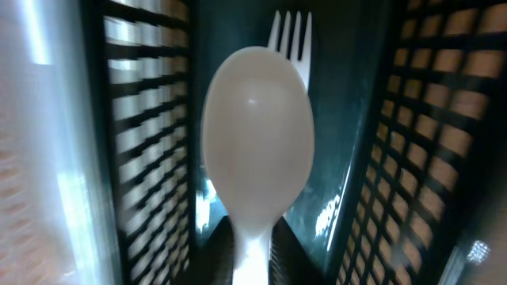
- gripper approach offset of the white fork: 0.07 meters
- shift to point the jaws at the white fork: right 0.03 meters, up 0.05 meters
